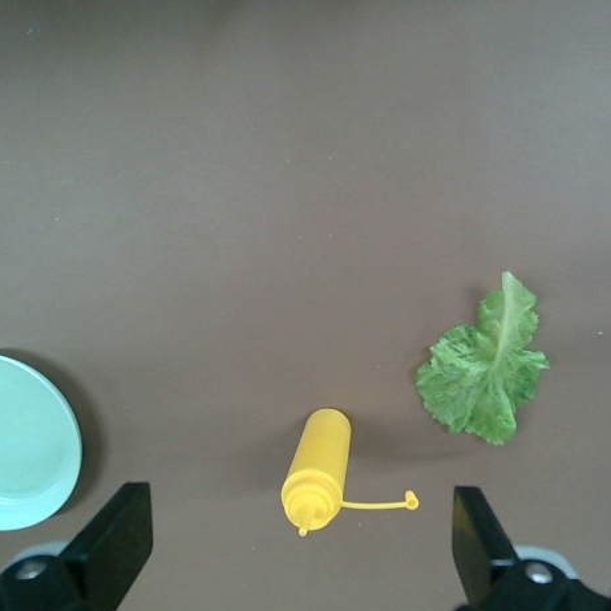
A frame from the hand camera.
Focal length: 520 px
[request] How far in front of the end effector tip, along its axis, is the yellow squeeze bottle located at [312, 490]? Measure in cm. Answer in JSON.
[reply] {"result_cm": 21.0}
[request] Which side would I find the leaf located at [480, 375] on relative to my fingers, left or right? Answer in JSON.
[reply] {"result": "right"}
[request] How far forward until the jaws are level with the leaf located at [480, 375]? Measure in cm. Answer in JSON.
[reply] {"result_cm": 32.8}
